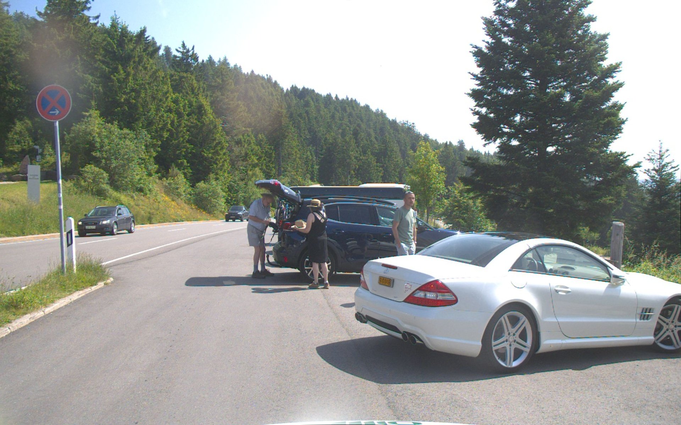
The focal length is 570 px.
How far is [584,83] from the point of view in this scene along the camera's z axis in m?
21.5

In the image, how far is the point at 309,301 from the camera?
29.7 feet

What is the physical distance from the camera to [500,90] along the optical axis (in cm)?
2130

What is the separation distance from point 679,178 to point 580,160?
13.6 metres

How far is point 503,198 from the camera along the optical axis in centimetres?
2074

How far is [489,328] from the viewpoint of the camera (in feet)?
17.7

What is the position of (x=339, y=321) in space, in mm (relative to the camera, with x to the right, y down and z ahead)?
(-91, 1432, 7659)

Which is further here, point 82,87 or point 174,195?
point 174,195

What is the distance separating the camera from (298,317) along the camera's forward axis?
779cm

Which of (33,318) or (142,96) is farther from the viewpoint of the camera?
(142,96)

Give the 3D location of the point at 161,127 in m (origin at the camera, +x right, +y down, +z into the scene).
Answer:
(-22.45, -9.47, 69.71)

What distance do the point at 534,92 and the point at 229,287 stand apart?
16.4 metres

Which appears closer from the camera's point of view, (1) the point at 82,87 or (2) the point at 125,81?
(2) the point at 125,81

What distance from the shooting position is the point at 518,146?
64.1 ft

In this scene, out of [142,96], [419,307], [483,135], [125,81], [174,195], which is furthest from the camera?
[174,195]

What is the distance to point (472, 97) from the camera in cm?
2228

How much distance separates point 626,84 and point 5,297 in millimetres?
19174

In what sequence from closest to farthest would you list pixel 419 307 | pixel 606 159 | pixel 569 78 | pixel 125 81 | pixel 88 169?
pixel 419 307, pixel 606 159, pixel 569 78, pixel 88 169, pixel 125 81

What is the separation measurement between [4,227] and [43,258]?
15316mm

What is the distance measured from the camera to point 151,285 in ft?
34.2

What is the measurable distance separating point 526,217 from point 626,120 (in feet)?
15.4

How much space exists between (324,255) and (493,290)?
17.6 ft

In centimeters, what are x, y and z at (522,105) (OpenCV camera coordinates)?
(593, -331, 1918)
